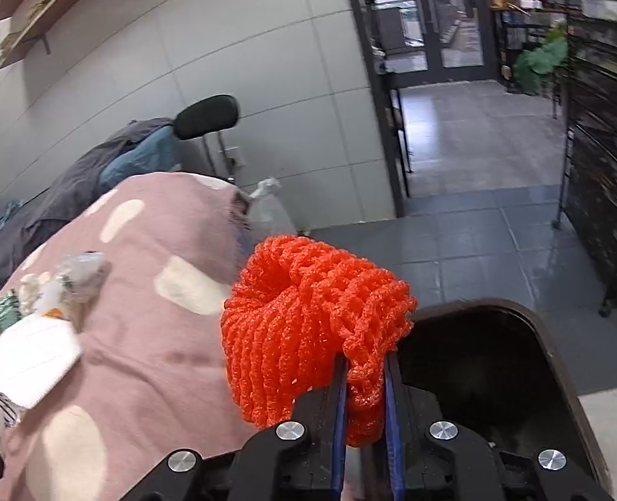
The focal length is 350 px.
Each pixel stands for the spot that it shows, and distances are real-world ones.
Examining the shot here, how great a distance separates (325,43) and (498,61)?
133.91 inches

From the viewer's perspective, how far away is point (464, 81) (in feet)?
11.830

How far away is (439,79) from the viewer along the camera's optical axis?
3707mm

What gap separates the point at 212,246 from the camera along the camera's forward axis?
1.161ft

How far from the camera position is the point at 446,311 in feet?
1.206

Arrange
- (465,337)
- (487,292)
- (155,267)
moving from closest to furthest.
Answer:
(155,267) < (465,337) < (487,292)

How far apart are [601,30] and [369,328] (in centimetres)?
103.2

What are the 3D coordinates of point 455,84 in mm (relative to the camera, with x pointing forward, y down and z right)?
(3583, -2005, 1644)

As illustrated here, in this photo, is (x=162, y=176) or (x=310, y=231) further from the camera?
(x=310, y=231)

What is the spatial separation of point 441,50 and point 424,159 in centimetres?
233.5

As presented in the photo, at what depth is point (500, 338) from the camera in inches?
14.22

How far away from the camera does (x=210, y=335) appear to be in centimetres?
22.4

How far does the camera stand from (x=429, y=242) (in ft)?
4.225

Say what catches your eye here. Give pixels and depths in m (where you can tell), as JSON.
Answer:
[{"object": "orange foam net", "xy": [308, 324]}, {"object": "dark bin", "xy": [482, 374], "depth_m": 0.413}]

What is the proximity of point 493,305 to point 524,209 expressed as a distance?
1.159 m

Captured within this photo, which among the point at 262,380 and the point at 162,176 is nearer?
the point at 262,380

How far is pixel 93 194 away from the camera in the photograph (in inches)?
34.96

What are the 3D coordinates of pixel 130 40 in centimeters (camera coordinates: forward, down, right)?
(115.9, -87.9, -78.7)
